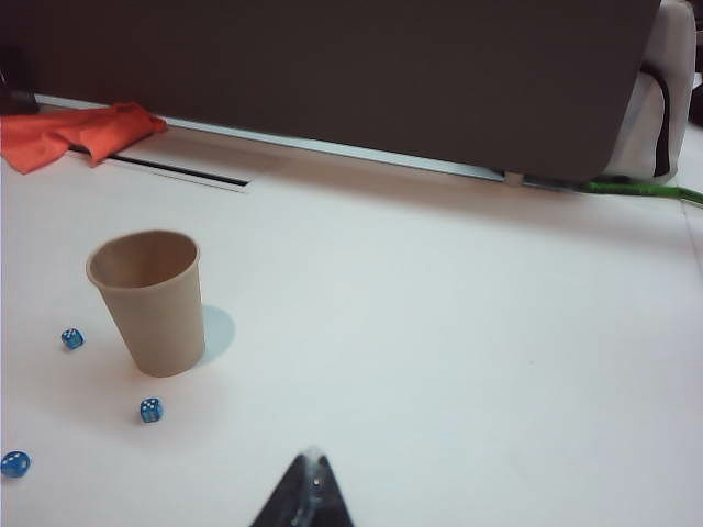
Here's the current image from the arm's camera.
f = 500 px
Query: How far is the tan paper cup at column 143, row 271 beyond where the jaws currently end, along the gripper axis?
Result: In the pointing direction, the distance still to close between the jaws and the tan paper cup at column 143, row 271 is 25.8 centimetres.
Query: lateral offset of the tan paper cup at column 143, row 271 from the gripper fingers?
Result: The sideways correction needed to align the end effector with the tan paper cup at column 143, row 271 is 16.1 centimetres left.
